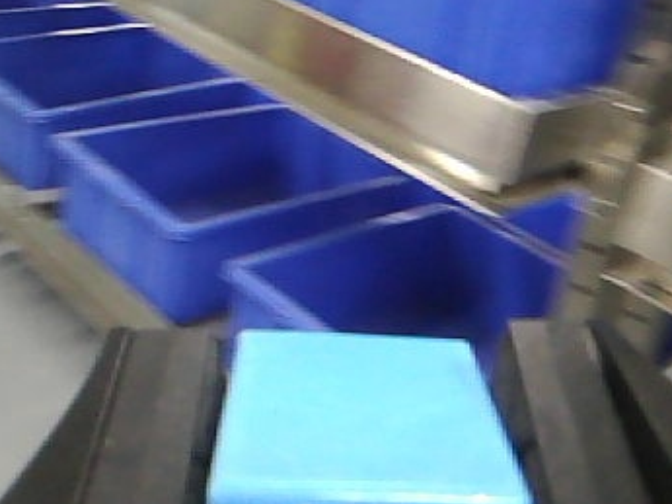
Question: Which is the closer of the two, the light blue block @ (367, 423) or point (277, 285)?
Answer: The light blue block @ (367, 423)

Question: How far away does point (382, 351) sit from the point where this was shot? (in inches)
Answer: Around 4.7 in

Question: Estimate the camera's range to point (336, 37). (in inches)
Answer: Around 34.0 in

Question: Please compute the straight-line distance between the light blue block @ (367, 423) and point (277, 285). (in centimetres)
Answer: Around 128.0 cm

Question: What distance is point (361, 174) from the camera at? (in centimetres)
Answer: Around 180.7 cm

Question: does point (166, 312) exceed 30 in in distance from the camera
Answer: Yes

